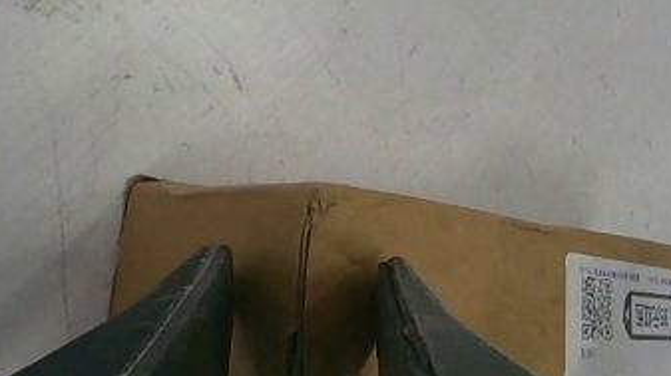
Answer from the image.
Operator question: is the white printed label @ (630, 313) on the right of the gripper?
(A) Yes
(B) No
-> (A)
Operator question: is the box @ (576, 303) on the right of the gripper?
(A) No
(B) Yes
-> (B)
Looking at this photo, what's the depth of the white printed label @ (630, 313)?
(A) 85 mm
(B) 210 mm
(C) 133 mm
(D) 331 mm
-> (B)
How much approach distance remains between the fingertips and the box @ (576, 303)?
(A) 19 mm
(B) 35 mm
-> (A)
